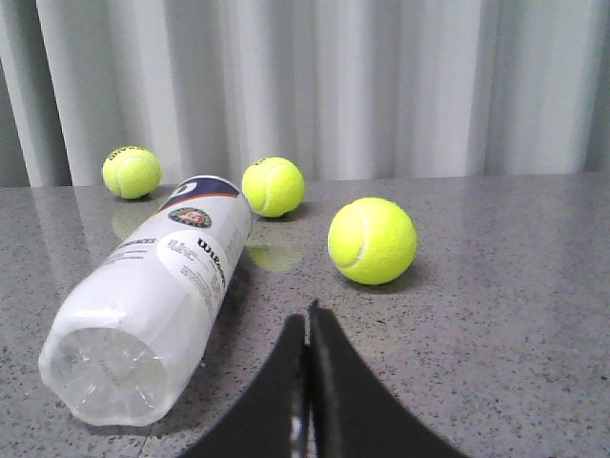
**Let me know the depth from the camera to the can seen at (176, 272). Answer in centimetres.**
25.0

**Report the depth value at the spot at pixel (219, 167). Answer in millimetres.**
693

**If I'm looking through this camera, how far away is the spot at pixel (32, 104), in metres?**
0.645

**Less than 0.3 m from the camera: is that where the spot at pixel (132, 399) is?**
Yes

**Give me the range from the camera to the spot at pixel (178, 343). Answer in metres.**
0.222

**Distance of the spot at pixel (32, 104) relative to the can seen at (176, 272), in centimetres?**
52.9

